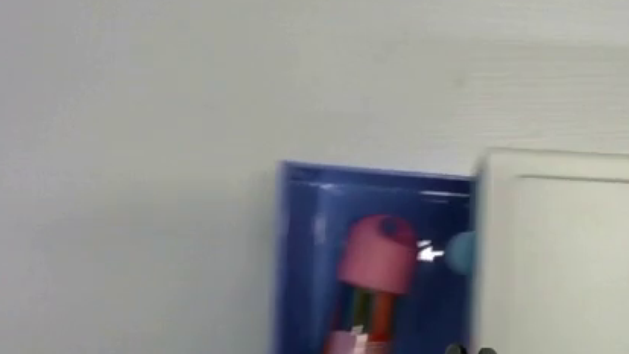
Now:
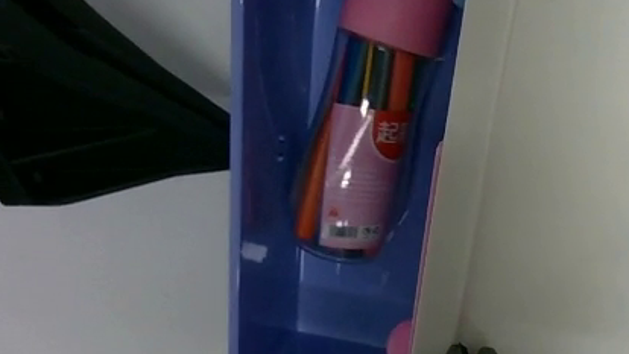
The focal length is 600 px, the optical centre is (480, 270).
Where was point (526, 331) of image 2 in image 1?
out of view
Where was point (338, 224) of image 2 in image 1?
out of view
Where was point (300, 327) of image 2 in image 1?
out of view
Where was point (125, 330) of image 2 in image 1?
out of view
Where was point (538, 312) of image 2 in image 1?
out of view
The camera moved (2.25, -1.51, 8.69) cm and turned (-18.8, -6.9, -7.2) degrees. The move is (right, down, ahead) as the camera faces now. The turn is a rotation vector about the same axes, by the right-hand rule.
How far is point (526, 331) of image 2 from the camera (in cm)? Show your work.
Same point in image 1: out of view, so can't triangulate
Depth ≈ 15.3 cm
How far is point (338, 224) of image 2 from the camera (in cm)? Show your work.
Same point in image 1: out of view, so can't triangulate
Depth ≈ 25.7 cm
